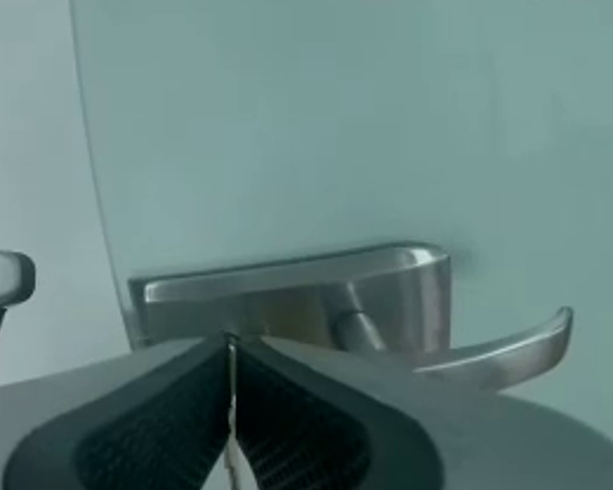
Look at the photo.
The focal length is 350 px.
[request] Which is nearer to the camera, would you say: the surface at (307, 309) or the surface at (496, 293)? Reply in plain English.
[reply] The surface at (307, 309) is closer to the camera.
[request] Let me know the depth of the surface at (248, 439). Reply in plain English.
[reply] Around 11.0 centimeters.
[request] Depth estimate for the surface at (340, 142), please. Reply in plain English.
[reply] The depth is 18.5 centimeters.
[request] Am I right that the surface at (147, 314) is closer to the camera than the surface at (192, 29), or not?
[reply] No
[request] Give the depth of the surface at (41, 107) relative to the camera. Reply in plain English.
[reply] It's about 16.9 centimeters away.
